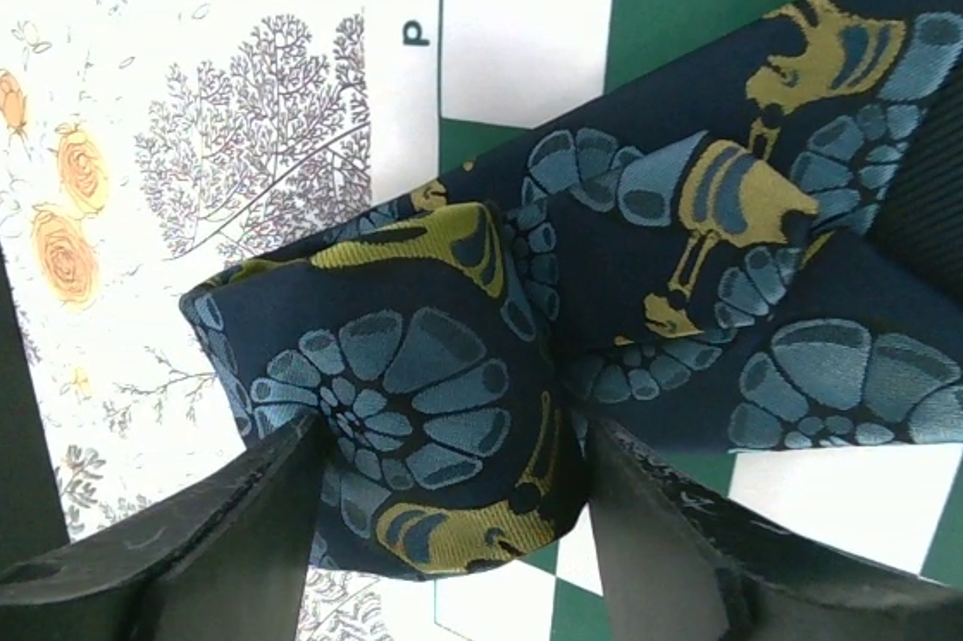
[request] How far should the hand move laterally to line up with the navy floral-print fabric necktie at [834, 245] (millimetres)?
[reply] Right 63 mm.
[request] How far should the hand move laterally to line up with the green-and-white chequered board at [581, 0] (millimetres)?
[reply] Right 24 mm.
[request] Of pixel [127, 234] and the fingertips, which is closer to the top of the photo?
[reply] Pixel [127, 234].
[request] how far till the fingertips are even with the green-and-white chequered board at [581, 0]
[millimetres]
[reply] About 55 mm.
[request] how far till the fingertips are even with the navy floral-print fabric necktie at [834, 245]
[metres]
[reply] About 0.008 m.
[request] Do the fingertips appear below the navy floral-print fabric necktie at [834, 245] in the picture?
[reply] Yes.
